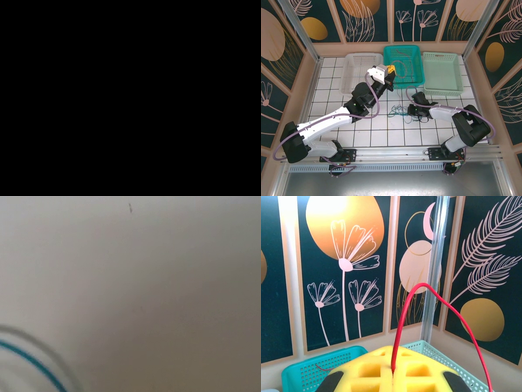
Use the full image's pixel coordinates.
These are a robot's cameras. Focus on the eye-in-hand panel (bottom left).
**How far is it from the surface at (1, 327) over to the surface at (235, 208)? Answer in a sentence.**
The distance separating the surface at (1, 327) and the surface at (235, 208) is roughly 3 inches.

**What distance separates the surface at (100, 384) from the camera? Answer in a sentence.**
The z-distance from the camera to the surface at (100, 384) is 4 inches.

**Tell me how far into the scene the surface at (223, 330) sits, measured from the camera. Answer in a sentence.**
The estimated depth of the surface at (223, 330) from the camera is 3 inches.

